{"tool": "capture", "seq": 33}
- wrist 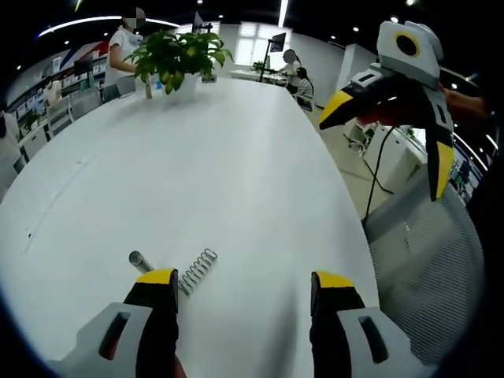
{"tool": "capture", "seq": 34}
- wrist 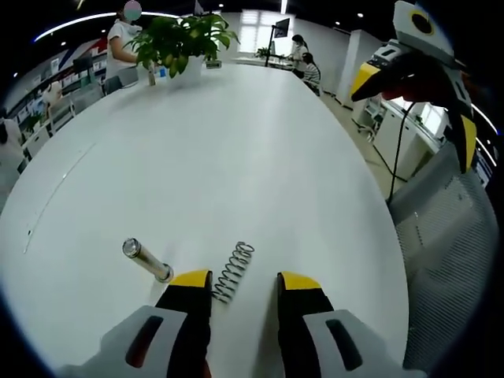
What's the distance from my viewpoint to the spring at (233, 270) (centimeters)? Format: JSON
{"answer_cm": 12.6}
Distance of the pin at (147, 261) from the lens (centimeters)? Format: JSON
{"answer_cm": 8.5}
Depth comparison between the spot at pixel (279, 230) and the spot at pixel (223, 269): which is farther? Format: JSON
{"answer": "spot at pixel (279, 230)"}
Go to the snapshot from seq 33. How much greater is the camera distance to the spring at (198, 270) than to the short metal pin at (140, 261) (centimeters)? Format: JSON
{"answer_cm": 5.4}
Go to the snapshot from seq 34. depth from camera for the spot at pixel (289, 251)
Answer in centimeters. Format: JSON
{"answer_cm": 14.0}
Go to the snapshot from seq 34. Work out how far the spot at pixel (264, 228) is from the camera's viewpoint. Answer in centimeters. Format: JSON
{"answer_cm": 15.4}
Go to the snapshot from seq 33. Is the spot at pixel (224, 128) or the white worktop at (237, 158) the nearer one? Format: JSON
{"answer": "white worktop at (237, 158)"}
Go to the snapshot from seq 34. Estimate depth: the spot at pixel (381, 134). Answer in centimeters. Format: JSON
{"answer_cm": 176.9}
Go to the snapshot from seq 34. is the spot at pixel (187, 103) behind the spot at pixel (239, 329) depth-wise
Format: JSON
{"answer": true}
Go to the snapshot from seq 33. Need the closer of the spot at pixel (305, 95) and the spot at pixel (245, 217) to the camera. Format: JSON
{"answer": "spot at pixel (245, 217)"}
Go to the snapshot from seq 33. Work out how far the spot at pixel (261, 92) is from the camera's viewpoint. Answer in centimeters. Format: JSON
{"answer_cm": 89.8}
